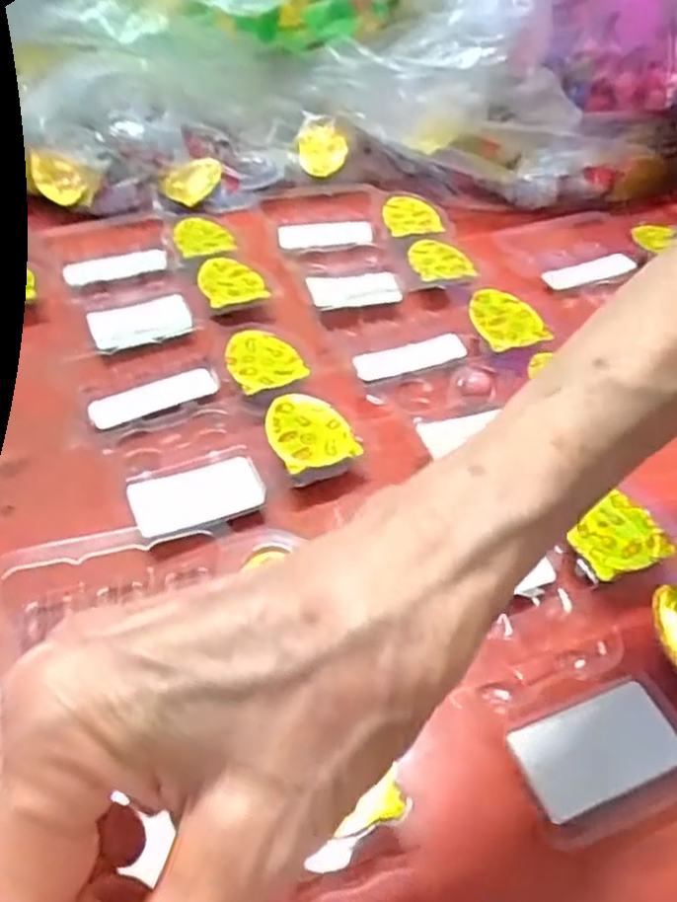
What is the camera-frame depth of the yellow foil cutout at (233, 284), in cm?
45.7
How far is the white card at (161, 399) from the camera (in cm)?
38.6
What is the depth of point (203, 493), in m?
0.329
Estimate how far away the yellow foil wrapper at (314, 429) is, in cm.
36.0
